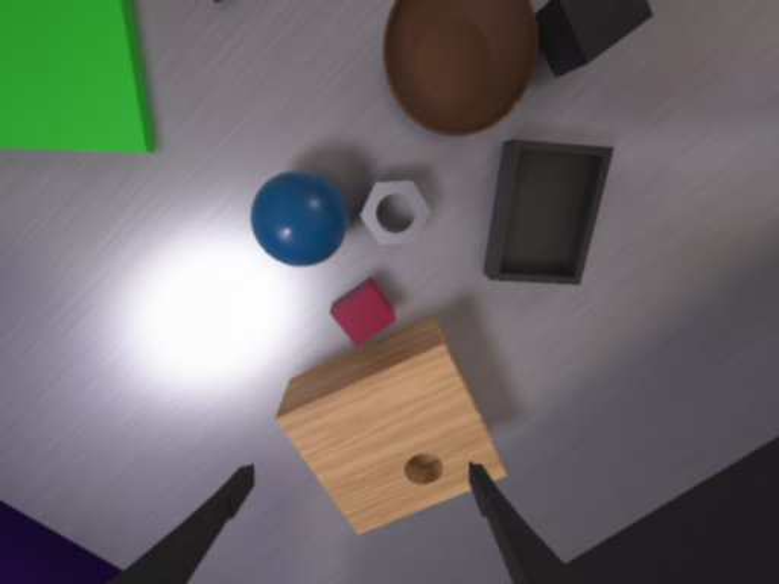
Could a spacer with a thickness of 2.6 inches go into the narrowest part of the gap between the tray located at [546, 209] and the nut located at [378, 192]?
Nope

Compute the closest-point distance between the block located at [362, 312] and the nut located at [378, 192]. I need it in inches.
1.1

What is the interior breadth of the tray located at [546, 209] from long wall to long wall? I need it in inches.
2.1

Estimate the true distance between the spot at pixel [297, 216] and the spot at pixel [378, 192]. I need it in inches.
2.2

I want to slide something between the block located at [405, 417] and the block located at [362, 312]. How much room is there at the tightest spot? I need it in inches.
0.4

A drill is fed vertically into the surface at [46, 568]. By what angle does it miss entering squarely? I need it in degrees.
90

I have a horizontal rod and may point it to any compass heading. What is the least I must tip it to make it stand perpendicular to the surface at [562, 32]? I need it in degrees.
0

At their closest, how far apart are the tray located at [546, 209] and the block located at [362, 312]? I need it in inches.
2.7

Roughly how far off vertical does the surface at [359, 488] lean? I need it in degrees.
90

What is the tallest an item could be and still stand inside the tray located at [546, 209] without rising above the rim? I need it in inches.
0.5

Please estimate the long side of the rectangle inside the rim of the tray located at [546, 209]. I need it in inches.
3.1

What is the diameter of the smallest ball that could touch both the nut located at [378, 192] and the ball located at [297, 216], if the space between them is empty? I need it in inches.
0.3

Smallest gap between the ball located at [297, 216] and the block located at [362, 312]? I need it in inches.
1.3

